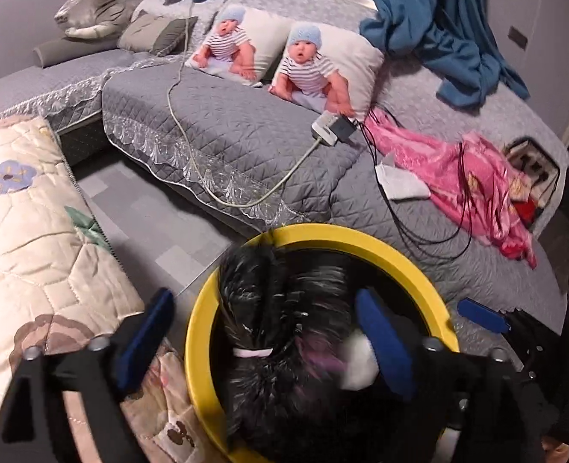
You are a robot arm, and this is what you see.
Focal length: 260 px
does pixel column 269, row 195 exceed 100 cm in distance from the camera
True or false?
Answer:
false
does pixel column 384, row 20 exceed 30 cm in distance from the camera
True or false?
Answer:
true
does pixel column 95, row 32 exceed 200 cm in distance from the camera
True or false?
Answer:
false
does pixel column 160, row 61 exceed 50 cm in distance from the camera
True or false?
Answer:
true
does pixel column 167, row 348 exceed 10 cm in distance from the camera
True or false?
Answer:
true
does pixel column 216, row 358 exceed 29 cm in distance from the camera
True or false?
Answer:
false
